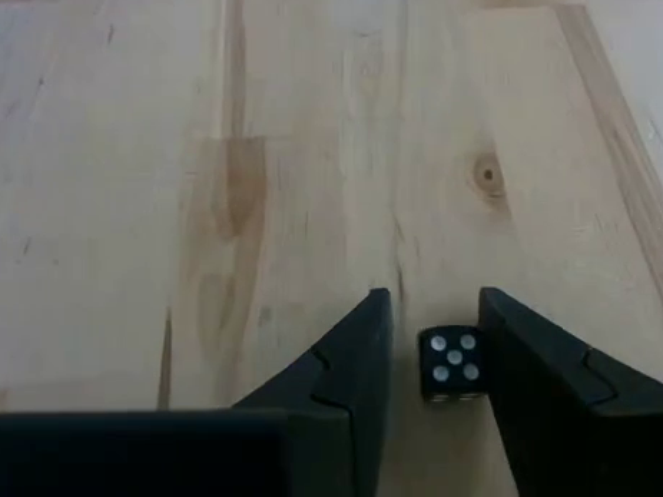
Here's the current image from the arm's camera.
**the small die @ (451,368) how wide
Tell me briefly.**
13 millimeters wide.

